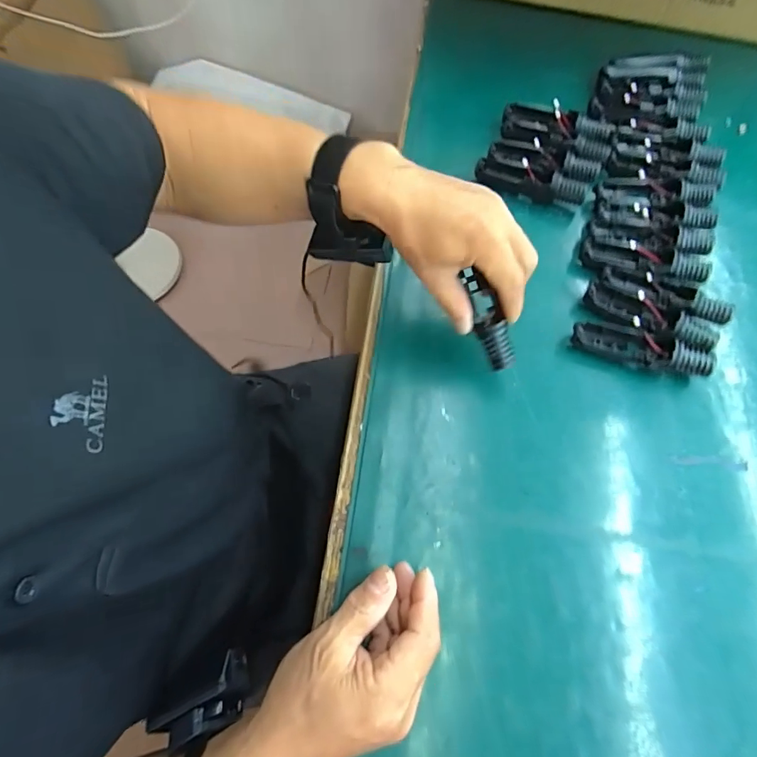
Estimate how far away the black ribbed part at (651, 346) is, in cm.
40.4
